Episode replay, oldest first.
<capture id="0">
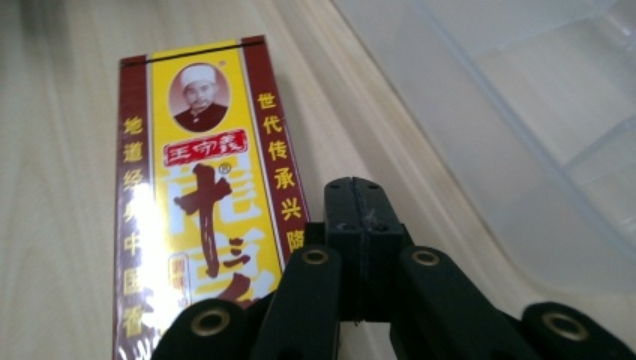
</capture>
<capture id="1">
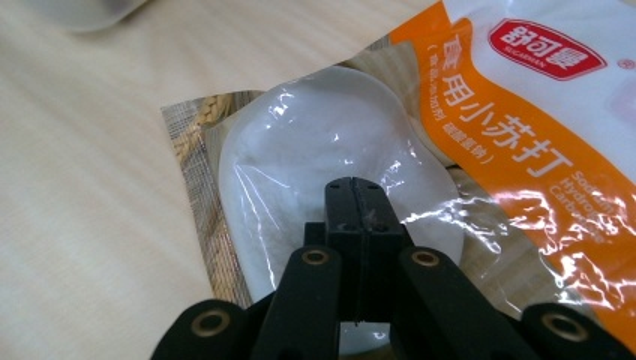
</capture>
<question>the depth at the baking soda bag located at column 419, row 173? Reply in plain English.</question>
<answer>I'd say 0.124 m.</answer>
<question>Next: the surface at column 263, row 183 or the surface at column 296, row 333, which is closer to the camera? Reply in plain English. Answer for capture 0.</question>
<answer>The surface at column 296, row 333, I think.</answer>
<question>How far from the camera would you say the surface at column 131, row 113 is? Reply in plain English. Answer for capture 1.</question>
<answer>Roughly 0.139 m from the viewpoint.</answer>
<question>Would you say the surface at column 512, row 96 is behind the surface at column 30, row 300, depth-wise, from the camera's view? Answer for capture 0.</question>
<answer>Yes</answer>
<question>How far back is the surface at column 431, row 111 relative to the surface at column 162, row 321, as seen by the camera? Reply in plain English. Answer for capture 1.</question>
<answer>By about 0.027 m.</answer>
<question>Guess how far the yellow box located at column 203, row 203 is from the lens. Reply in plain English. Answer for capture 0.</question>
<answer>Its depth is about 0.102 m.</answer>
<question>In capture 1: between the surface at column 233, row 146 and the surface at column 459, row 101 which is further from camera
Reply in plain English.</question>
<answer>The surface at column 459, row 101 is further.</answer>
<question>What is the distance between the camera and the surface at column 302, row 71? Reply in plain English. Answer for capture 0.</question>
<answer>The depth is 0.157 m.</answer>
